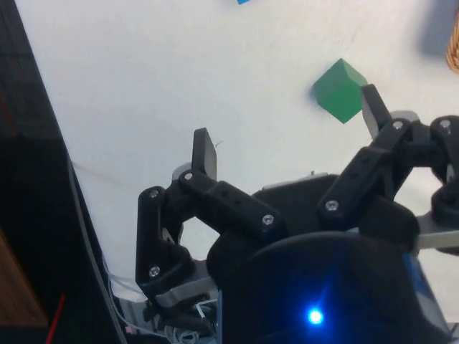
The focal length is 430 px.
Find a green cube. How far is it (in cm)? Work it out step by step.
Pixel: (341, 89)
Opposite edges: (325, 109), (360, 74)
Apparent span = √((360 − 325)² + (109 − 74)²) = 49 px
True span ≈ 6.4 cm
Depth = focal length × true span ÷ apparent span = 430 × 6.4 ÷ 49 = 56.2 cm
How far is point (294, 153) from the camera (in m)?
0.664
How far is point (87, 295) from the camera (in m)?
1.124
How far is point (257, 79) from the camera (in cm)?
58.4
